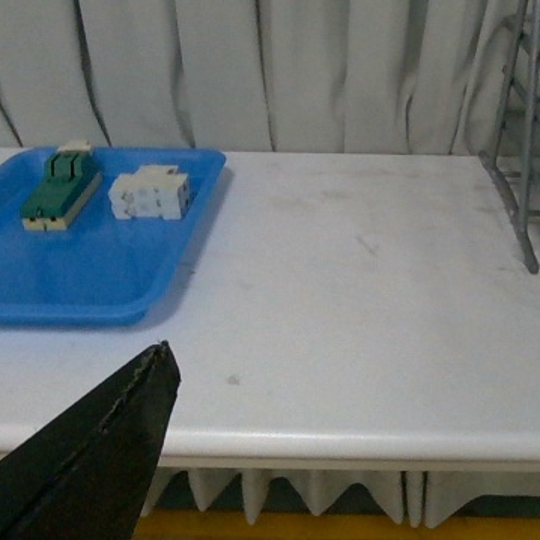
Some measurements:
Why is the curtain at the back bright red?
It isn't red; the curtain is a pale grey-beige.
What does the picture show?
A white tabletop holds a blue tray with two small electrical-looking parts in it, with a grey metal frame at the right, a pale curtain behind and a dark gripper finger in front.
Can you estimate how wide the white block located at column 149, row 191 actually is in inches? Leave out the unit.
3.3
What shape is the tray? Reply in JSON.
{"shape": "rectangle with rounded corners"}
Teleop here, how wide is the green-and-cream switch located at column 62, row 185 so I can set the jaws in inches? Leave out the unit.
2.3
